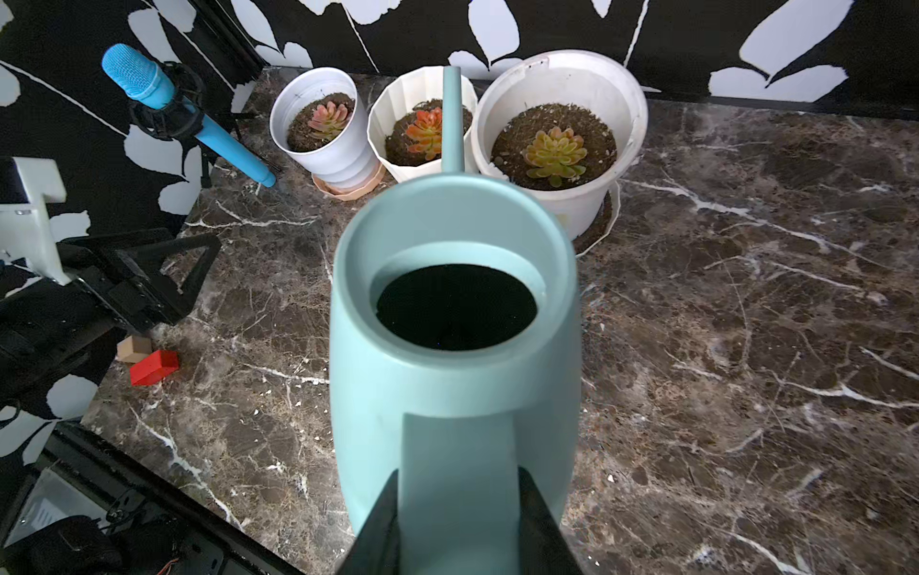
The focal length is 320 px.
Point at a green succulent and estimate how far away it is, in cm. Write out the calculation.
Pixel: (554, 152)
Edge pixels: (529, 165), (584, 148)
Apparent size = √((584 − 529)² + (165 − 148)²) = 58 px
Actual size ≈ 6.1 cm
Distance from the camera = focal length × actual size / apparent size = 320 × 6.1 / 58 = 33.7 cm
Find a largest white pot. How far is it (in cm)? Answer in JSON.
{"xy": [635, 106], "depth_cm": 30.7}
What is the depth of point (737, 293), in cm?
37.2
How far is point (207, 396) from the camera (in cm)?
49.4
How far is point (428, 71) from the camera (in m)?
0.40
